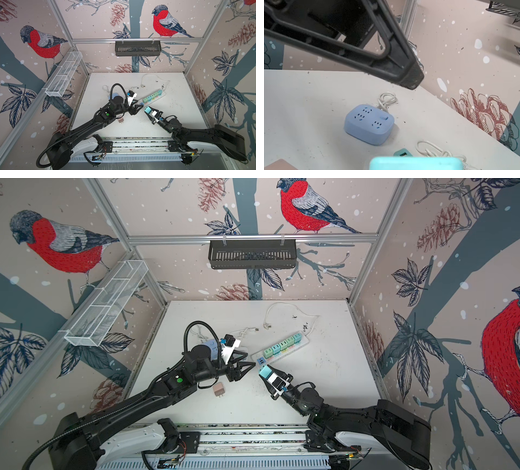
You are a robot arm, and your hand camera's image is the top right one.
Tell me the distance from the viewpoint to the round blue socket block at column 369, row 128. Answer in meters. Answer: Estimated at 0.41 m.
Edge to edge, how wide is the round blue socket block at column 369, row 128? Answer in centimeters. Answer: 10 cm wide.
